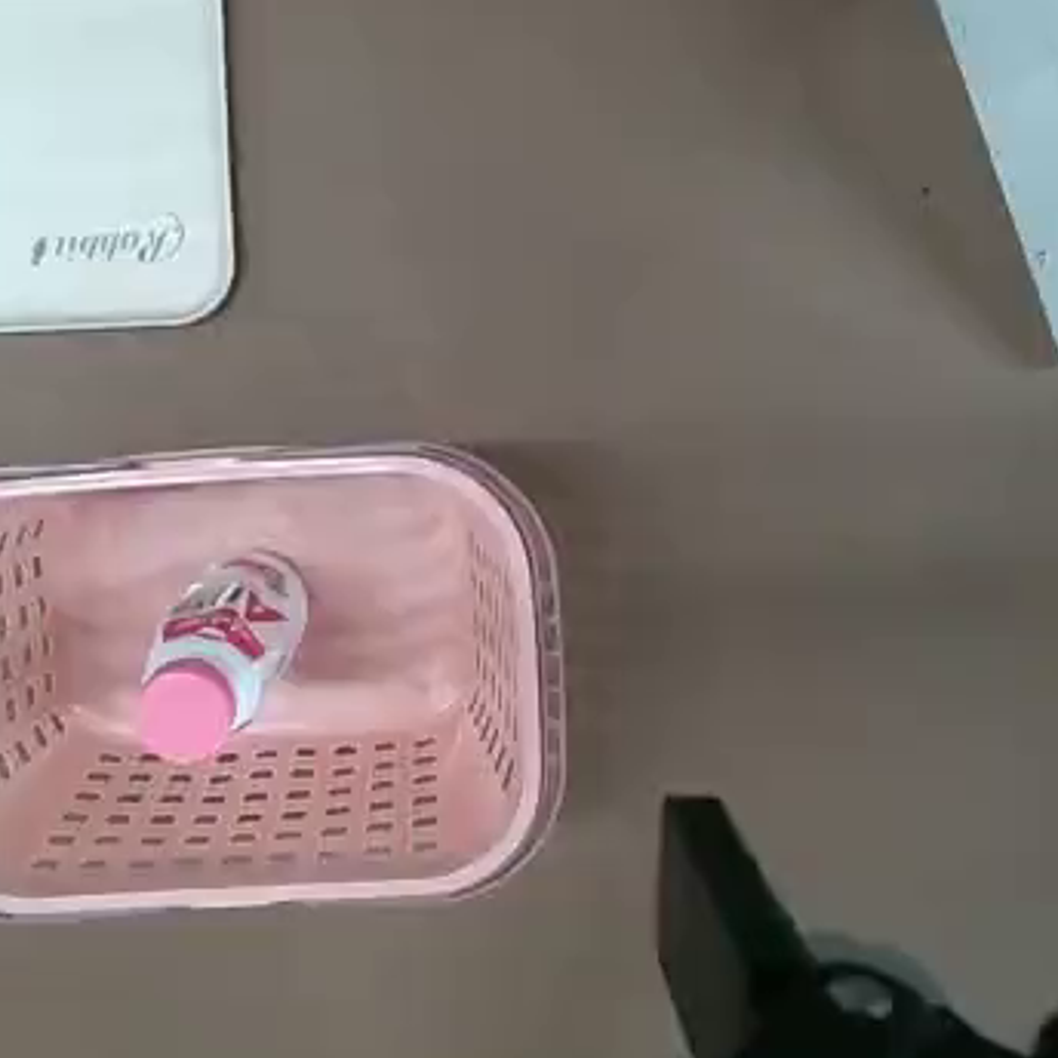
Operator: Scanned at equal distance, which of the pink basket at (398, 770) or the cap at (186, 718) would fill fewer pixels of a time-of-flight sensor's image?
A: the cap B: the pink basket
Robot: A
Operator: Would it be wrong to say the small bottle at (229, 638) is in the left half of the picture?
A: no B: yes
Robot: A
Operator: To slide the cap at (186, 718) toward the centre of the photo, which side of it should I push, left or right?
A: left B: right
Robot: A
